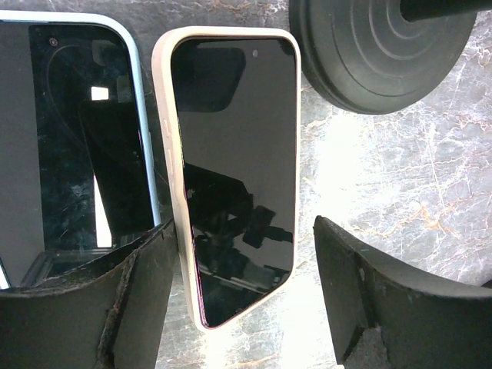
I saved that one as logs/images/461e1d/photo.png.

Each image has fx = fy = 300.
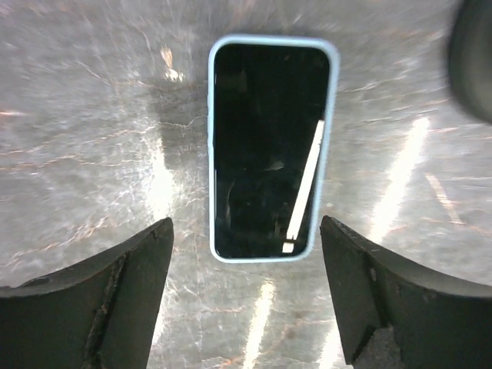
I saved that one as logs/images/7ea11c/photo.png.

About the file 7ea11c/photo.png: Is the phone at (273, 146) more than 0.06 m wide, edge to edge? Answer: Yes
